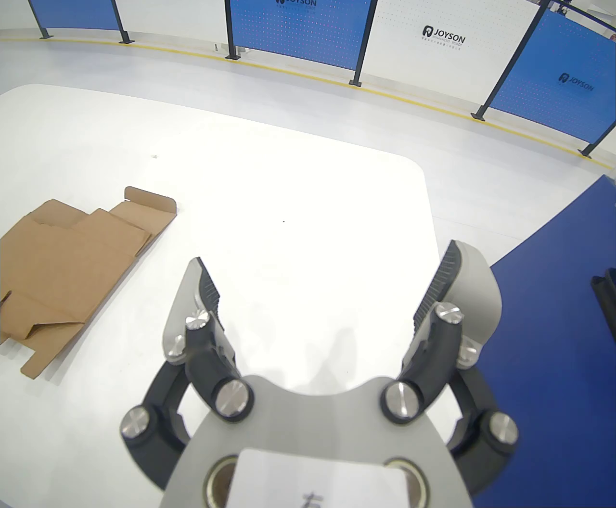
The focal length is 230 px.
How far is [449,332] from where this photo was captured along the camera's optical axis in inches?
2.98

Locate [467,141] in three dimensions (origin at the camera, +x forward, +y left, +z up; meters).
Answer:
(2.201, -1.425, 0.985)

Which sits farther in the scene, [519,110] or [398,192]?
[519,110]

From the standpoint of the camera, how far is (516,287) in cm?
35.1

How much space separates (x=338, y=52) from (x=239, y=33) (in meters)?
1.157

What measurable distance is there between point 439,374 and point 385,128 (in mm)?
2378

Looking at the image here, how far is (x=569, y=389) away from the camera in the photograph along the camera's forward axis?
0.221 meters

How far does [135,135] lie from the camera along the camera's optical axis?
39.3cm

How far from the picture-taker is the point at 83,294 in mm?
214

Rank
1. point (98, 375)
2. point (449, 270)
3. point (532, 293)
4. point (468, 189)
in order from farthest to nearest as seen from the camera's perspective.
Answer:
point (468, 189), point (532, 293), point (98, 375), point (449, 270)

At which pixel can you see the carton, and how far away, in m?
(72, 264), 0.218 m

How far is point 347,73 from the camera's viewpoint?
8.473 ft

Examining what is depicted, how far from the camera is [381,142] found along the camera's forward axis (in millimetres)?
1940

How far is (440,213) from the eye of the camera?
1.517 meters

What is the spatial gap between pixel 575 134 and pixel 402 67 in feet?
6.641

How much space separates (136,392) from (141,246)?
0.155 meters

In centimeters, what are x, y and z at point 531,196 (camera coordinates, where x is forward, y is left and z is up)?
(181.5, -169.9, 37.9)

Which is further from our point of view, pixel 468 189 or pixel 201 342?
pixel 468 189
